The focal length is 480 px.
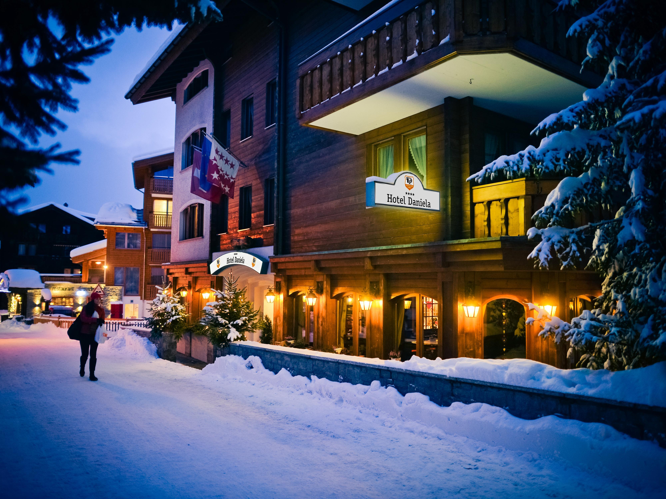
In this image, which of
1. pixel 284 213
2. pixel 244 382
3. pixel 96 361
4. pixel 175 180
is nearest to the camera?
pixel 244 382

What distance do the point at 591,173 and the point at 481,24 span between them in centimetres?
388

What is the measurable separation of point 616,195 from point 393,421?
705cm

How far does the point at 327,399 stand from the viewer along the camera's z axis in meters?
9.31

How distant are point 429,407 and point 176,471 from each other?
12.8 ft

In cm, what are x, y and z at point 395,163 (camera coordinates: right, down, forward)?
(166, -228, 1276)

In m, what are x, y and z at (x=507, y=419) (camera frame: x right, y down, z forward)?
(2.44, 2.37, 6.73)

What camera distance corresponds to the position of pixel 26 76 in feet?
12.8

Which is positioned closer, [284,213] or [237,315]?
[237,315]

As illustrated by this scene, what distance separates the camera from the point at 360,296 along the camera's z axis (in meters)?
13.6

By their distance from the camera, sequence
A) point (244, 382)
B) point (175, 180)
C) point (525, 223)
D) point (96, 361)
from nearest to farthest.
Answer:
point (525, 223), point (244, 382), point (96, 361), point (175, 180)

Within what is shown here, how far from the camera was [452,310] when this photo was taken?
10825 mm

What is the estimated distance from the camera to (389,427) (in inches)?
299

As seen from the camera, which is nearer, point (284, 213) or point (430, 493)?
point (430, 493)

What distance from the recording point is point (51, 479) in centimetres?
537

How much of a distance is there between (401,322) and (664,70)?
8568 mm

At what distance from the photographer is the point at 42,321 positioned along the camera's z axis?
1329 inches

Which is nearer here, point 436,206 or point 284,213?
point 436,206

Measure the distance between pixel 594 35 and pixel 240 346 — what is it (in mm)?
10510

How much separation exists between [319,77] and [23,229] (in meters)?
10.3

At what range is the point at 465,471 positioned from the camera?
584 cm

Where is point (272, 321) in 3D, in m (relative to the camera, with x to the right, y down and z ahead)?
(-2.27, 2.71, 18.10)

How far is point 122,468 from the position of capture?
574 cm
